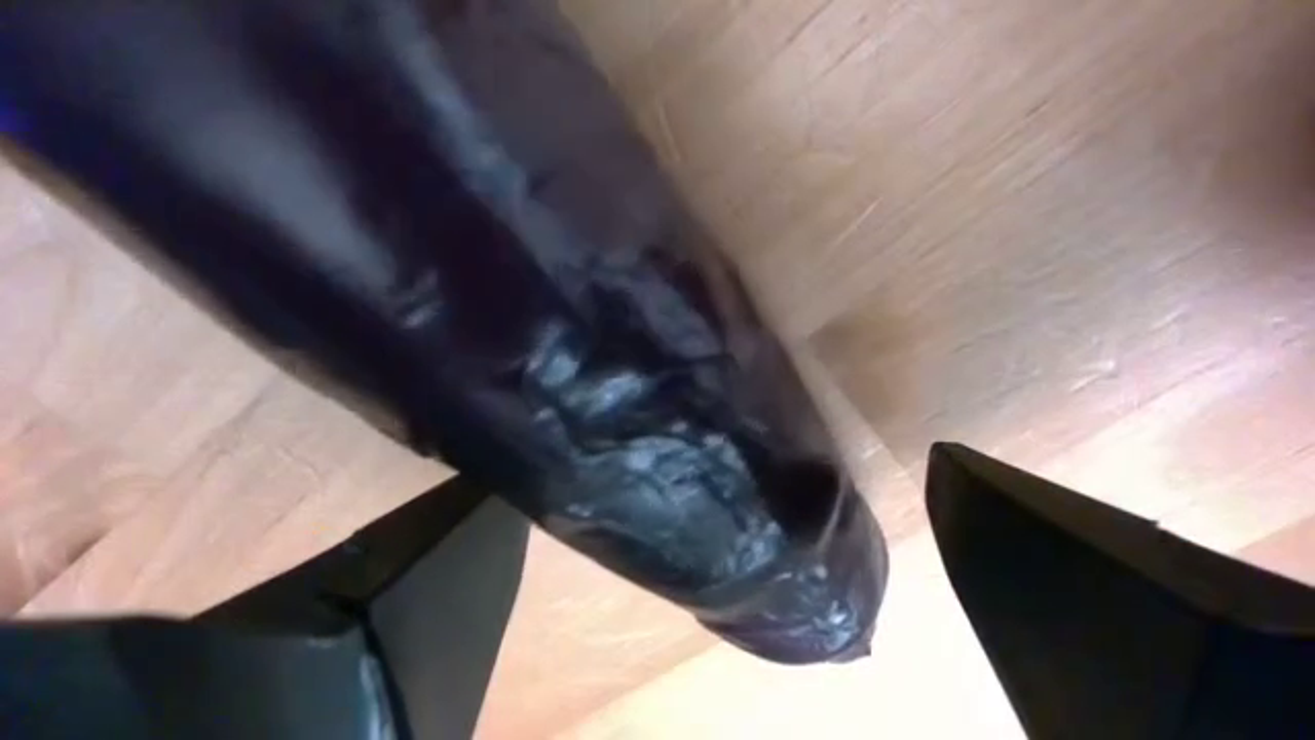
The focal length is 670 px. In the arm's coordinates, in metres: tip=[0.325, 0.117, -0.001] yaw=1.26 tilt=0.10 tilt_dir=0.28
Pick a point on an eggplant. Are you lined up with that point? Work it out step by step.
Eggplant: at (596, 391)
Going straight down, the gripper lands at: (721, 482)
Error right in the image ≈ -0.018 m
Error up in the image ≈ 0.032 m
Image right, in the arm's axes = (cos(yaw), sin(yaw)) = (cos(1.26), sin(1.26)) = (0.306, 0.952)
Image up, in the arm's axes = (-sin(yaw), cos(yaw)) = (-0.952, 0.306)
Move = error right × image right + error up × image up = -0.018 × (0.306, 0.952) + 0.032 × (-0.952, 0.306) = (-0.036, -0.007) m
Goal = tip + move = (0.325, 0.117) + (-0.036, -0.007) = (0.289, 0.110) m
Distance to move = √((-0.036)² + (-0.007)²) = 0.037 m
Lined up (within 0.02 m)? 0.037 ≥ 0.02, so no
